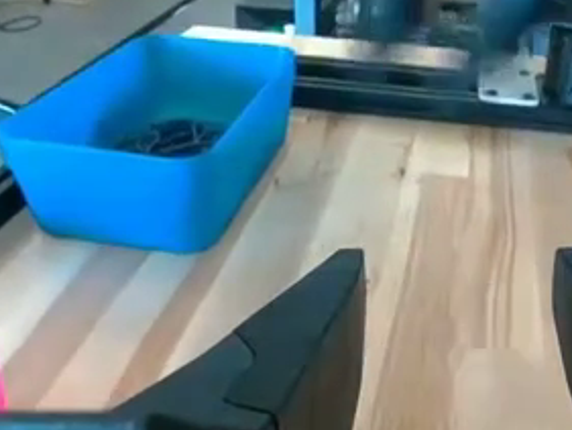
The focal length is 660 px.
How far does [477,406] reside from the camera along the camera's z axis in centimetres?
29.2

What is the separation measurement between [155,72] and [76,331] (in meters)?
0.248

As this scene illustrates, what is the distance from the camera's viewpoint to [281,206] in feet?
1.430

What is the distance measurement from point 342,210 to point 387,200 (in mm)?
32

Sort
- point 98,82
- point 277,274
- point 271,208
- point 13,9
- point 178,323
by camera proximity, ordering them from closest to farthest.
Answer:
point 178,323
point 277,274
point 271,208
point 98,82
point 13,9

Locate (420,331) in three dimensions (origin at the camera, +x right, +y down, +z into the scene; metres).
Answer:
(0.069, 0.059, 0.334)

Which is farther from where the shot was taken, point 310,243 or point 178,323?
point 310,243

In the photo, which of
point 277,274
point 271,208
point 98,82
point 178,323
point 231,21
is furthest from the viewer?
point 231,21

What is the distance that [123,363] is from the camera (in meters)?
0.331

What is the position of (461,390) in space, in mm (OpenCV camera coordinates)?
(81, 81, 301)

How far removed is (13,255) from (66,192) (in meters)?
0.049

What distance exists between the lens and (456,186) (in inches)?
17.65

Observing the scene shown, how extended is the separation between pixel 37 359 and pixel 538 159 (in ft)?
1.147

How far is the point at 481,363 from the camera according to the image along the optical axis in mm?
312

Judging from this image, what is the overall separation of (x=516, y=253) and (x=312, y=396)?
340 mm

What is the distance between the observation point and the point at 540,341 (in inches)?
12.68

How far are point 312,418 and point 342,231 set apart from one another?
34.1 cm

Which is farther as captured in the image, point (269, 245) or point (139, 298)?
point (269, 245)

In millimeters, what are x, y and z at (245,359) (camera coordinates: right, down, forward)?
(-4, 15, 70)

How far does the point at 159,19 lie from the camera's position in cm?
354.7

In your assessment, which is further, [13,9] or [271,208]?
[13,9]

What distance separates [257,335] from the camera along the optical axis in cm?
7.6

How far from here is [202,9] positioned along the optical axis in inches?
144.31
